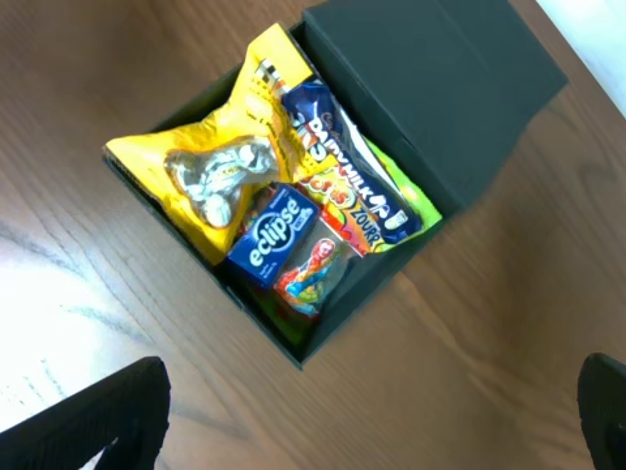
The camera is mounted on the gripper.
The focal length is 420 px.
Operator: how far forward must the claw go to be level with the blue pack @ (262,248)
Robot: 21.3cm
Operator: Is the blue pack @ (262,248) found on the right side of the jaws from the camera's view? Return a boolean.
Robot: false
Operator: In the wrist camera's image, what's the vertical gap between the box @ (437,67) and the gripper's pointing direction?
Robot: up: 4.8cm
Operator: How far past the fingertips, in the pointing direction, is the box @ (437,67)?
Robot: 34.8cm
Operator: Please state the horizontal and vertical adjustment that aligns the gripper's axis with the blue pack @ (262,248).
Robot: left: 8.0cm, down: 7.2cm
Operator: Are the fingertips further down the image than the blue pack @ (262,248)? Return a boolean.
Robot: true
